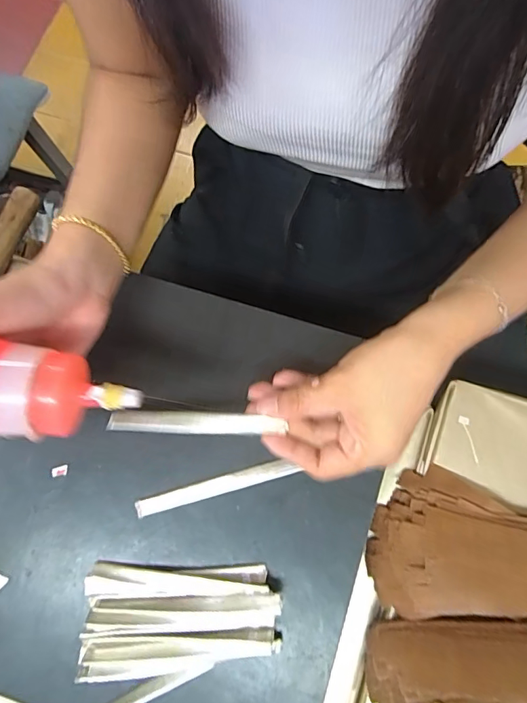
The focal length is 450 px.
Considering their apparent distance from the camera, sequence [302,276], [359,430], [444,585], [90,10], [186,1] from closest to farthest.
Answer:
[186,1]
[359,430]
[444,585]
[90,10]
[302,276]

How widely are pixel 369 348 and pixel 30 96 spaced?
2.376 feet

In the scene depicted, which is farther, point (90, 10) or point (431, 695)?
point (90, 10)

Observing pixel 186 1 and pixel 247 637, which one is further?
pixel 247 637

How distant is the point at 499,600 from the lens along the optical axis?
0.914 feet

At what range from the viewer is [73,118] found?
131.5cm

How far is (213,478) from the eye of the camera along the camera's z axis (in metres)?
0.330

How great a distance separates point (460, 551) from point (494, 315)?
153 millimetres

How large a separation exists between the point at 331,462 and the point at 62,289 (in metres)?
0.198

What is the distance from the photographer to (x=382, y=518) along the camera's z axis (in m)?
0.331

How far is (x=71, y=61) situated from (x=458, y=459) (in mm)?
1501

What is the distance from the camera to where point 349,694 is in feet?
1.053

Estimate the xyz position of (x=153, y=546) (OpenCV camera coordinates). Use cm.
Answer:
(-7.7, 13.6, 32.4)

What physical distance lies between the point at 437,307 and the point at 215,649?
256 mm

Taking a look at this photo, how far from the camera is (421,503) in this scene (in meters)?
0.321

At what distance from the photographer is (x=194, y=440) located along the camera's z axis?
329 millimetres

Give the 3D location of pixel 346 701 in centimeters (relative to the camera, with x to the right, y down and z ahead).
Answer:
(5.8, 24.2, 32.0)

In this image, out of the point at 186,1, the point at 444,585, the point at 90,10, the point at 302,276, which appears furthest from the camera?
the point at 302,276

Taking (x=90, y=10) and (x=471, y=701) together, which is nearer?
(x=471, y=701)

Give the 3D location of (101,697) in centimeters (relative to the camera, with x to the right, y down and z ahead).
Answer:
(-10.4, 22.3, 30.2)

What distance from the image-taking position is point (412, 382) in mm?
256

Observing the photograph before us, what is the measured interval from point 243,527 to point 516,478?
0.670ft

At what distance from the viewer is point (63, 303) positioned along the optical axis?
28.7 cm
